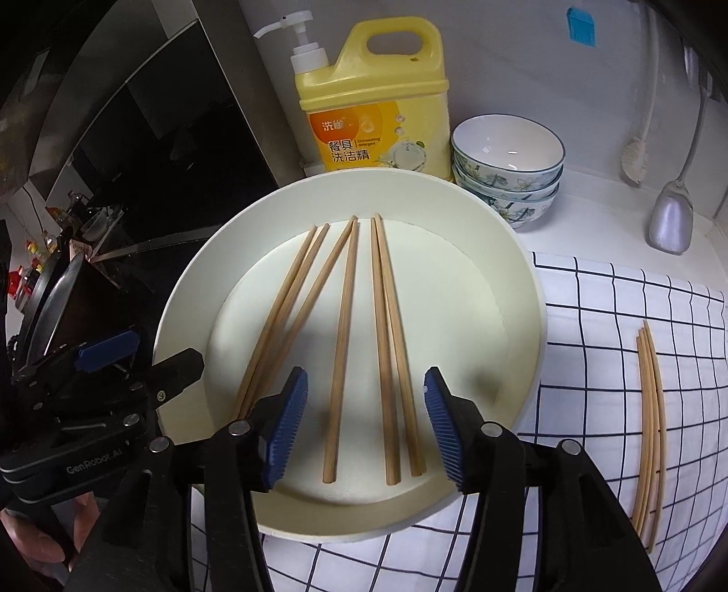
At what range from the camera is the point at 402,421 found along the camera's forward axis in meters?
0.174

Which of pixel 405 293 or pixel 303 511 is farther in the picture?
pixel 405 293

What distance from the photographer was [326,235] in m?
0.281

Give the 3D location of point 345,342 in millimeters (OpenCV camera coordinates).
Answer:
(-16, 24, 212)

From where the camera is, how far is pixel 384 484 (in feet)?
0.509

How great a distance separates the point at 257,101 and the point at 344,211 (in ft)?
0.573

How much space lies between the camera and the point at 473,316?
0.203 metres

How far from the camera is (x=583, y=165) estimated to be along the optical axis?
9.68 inches

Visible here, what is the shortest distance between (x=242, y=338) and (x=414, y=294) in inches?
6.16

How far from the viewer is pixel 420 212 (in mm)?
244

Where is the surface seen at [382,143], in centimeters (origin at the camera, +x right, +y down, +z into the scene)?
(1.5, -15.7, 22.9)

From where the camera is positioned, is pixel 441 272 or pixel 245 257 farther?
pixel 245 257

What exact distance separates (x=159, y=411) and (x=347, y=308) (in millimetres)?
169

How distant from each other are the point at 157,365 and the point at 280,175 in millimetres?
281

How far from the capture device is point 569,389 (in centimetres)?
17.5

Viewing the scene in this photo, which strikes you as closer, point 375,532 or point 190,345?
point 375,532

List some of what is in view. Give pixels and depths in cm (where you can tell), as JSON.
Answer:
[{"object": "stacked bowls", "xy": [508, 169]}, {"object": "checked cloth", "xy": [592, 410], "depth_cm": 16.1}, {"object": "plate", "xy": [524, 291], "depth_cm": 15.6}, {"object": "detergent bottle", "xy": [374, 104], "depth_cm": 19.6}]

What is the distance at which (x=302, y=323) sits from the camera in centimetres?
23.0
